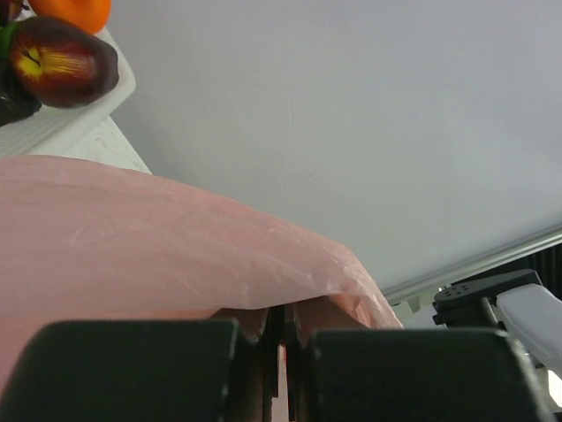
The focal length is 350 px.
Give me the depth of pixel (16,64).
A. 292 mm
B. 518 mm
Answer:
A
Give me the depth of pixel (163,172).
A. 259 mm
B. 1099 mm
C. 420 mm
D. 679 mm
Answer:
D
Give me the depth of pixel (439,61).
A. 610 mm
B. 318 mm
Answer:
A
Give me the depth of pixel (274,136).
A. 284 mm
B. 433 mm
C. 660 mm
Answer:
C
